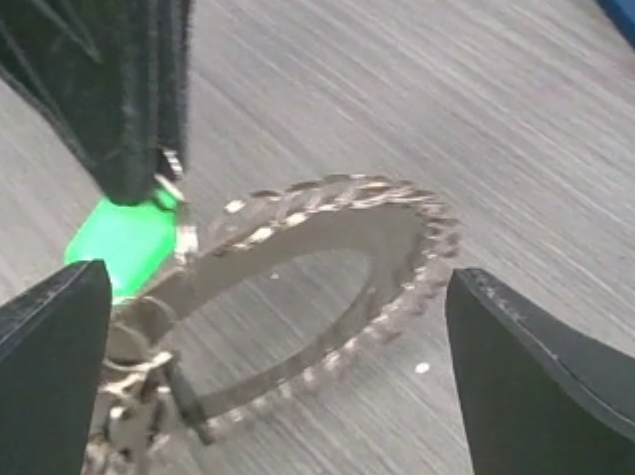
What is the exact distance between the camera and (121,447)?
0.248m

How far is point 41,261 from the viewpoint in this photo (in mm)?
379

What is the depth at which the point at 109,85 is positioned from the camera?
17.6 cm

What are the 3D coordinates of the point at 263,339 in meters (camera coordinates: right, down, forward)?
(-0.025, 0.046, 0.359)

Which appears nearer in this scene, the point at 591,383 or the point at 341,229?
the point at 591,383

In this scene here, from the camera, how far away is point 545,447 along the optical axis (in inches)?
3.76

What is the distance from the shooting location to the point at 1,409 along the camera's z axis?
9.5 centimetres

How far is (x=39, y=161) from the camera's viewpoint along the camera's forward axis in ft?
1.347

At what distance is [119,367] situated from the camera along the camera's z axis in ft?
0.721

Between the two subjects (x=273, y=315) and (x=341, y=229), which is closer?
(x=341, y=229)

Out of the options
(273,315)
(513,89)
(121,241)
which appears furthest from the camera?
(513,89)

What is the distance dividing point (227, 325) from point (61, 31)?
0.209 m

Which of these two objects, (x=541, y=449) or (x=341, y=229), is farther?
(x=341, y=229)

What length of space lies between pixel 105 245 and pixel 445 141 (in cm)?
25.2

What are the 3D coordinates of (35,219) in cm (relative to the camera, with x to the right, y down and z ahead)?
(-14.3, -0.9, 39.2)

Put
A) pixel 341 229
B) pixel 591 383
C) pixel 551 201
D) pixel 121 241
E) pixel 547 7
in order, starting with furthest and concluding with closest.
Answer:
pixel 547 7
pixel 551 201
pixel 341 229
pixel 121 241
pixel 591 383

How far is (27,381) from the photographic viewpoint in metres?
0.104

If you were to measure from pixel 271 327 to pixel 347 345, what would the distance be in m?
0.048

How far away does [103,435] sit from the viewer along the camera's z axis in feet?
0.784

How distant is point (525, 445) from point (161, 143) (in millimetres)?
117

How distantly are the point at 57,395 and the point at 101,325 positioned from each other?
2.7 centimetres

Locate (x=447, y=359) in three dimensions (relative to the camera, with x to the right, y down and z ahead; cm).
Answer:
(5.7, 5.4, 35.4)

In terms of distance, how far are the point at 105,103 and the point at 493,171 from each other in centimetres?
26.6
